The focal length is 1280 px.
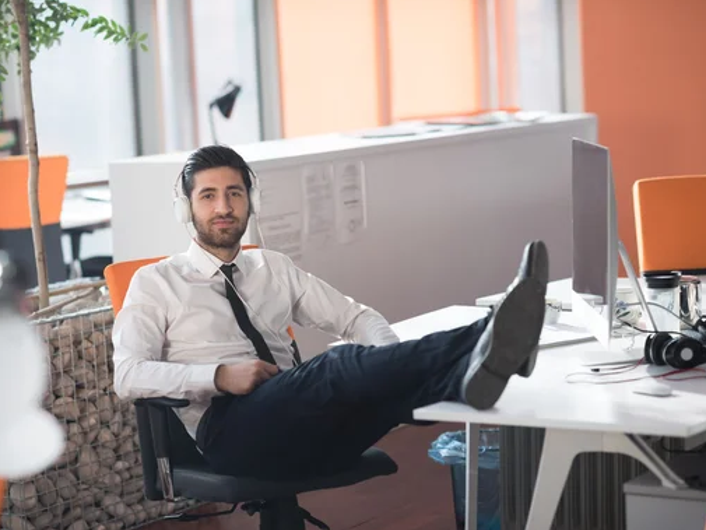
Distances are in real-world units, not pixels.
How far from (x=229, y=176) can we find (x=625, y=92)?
4.45 meters

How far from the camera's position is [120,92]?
25.1ft

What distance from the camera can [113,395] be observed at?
382 centimetres

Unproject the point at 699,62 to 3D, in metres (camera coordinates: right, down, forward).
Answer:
(1.87, -1.09, 6.95)

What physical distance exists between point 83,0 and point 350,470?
5.24m

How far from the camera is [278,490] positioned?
2.76 m

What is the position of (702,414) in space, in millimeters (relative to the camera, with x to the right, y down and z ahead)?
(617, 264, 2278)

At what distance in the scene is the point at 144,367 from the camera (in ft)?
9.68

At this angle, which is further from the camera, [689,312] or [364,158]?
[364,158]

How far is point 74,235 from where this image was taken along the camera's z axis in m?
6.59

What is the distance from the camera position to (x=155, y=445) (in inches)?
114

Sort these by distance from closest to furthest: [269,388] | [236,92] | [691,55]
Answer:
1. [269,388]
2. [236,92]
3. [691,55]

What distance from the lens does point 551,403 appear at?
2382 mm

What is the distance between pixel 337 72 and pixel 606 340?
589 centimetres

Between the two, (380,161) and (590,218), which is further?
(380,161)

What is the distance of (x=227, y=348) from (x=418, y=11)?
6.14m

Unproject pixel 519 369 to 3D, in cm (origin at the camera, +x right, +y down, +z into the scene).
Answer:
(31, 19, 239)

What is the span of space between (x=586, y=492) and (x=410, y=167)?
212 cm

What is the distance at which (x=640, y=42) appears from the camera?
711 centimetres

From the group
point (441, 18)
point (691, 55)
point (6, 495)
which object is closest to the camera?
point (6, 495)

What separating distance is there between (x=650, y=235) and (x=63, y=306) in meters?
1.84

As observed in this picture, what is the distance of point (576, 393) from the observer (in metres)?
2.46
